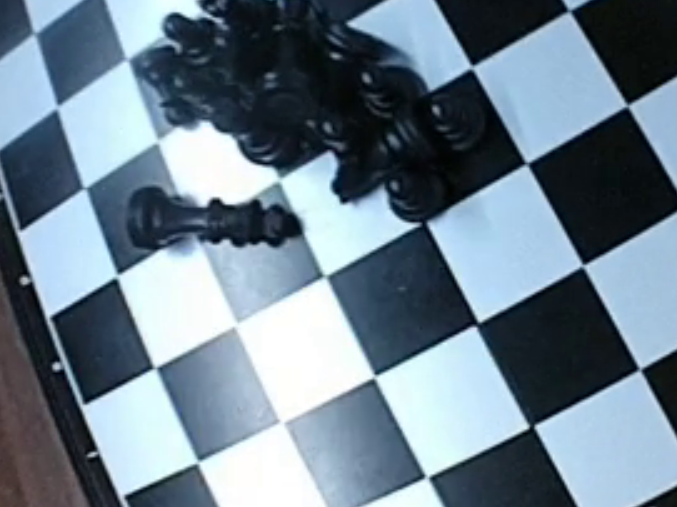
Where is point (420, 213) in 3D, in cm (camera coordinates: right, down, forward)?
(2.2, -1.1, 22.8)

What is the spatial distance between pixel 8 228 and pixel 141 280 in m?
0.059

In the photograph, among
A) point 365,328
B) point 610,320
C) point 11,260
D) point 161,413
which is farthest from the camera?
point 11,260

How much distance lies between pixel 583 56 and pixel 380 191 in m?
0.067

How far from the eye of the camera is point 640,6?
0.215 meters

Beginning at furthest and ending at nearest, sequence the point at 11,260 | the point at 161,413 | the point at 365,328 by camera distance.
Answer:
the point at 11,260 > the point at 161,413 > the point at 365,328

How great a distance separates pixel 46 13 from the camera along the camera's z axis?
28.3 cm

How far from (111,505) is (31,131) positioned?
5.04 inches

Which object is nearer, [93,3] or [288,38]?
[288,38]

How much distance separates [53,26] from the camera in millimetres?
282

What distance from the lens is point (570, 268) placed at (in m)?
0.219

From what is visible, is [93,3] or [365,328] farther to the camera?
[93,3]

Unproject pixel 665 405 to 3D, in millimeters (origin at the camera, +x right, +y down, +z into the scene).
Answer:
(84, 42, 209)

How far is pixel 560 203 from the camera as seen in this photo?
22.0 centimetres

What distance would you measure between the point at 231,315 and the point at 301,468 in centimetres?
4.9

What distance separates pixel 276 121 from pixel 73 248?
0.283ft

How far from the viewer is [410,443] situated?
0.231 m

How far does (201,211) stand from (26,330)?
0.080 meters

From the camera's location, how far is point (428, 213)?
22.9 centimetres

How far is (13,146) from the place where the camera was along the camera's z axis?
284 mm

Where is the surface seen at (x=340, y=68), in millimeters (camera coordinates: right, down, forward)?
(0, -51, 229)

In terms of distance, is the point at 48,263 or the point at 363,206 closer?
the point at 363,206

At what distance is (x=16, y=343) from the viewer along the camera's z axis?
299 mm
